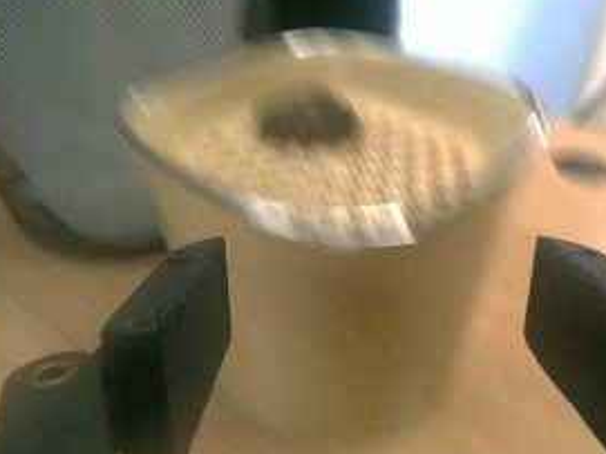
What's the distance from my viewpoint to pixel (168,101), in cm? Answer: ~21.4 cm.
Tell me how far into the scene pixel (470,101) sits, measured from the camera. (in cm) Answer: ~21.6 cm.
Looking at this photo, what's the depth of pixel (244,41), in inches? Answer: ~11.4 in.
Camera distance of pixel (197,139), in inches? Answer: ~8.6 in.
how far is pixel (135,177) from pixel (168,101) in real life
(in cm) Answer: ~10.7 cm.
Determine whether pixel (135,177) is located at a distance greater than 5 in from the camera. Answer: Yes.
